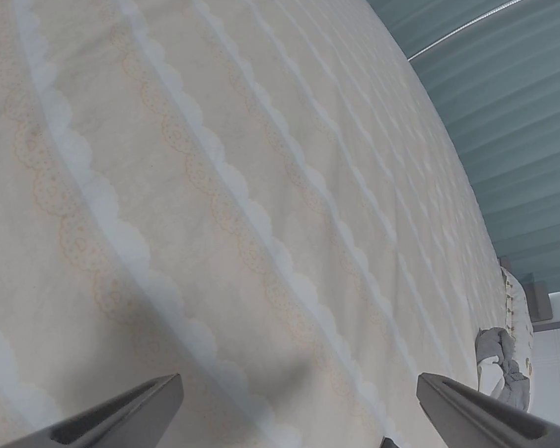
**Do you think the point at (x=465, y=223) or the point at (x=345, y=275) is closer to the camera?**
the point at (x=345, y=275)

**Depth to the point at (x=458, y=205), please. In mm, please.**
613 millimeters

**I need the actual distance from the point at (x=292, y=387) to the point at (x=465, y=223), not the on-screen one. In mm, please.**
712 millimeters

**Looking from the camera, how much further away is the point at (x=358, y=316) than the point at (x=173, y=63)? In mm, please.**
36 millimeters

